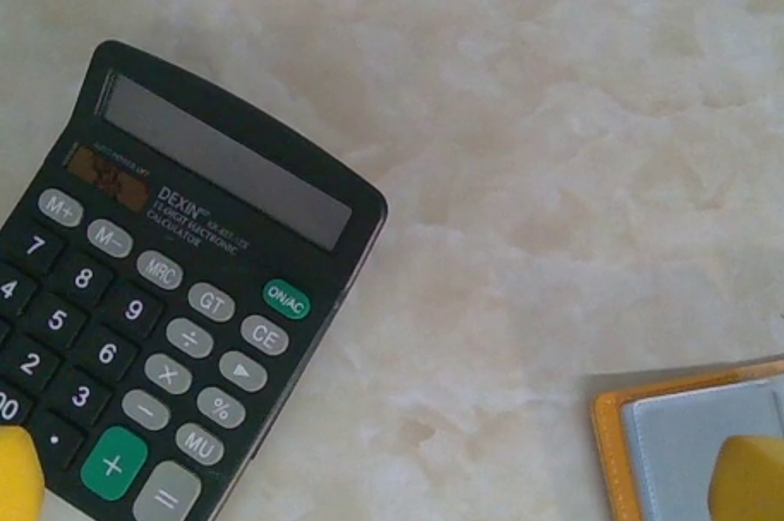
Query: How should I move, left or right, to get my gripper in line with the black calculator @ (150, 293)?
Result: Left
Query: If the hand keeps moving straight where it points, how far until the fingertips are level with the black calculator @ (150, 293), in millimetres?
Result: 127 millimetres
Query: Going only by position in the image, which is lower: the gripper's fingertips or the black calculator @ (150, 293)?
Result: The gripper's fingertips
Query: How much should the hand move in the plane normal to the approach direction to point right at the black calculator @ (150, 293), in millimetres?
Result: 77 millimetres to the left, 52 millimetres down
